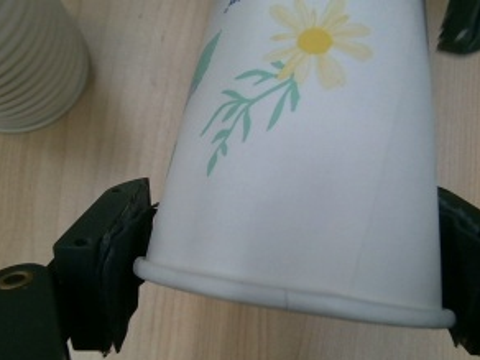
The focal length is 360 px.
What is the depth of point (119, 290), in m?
0.077
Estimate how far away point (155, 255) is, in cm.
7.6
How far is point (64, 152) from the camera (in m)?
0.178
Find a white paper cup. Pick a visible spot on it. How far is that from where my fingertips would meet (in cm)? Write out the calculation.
Where the fingertips would meet: pixel (267, 221), depth ~ 11.4 cm
White paper cup: pixel (296, 222), depth ~ 6.3 cm
Forward = object depth - fingertip depth = 6.3 - 11.4 = -5.1 cm
Right of the fingertips ~ 0.1 cm
Down from the fingertips ~ -0.3 cm
Distance = sqrt(forward**2 + right**2 + down**2) = sqrt((-5.1)**2 + 0.1**2 + (-0.3)**2) = 5.1 cm
